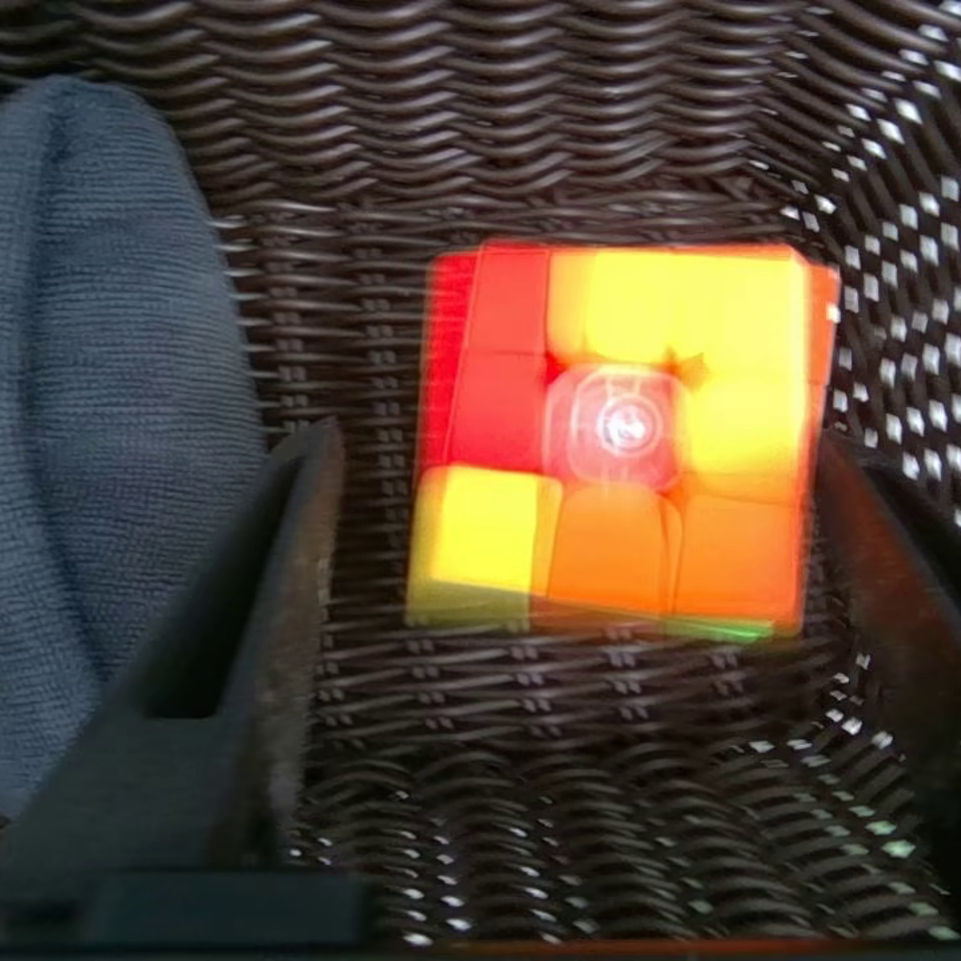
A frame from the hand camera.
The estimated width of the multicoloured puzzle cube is 6 cm.
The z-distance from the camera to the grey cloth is 14 cm.
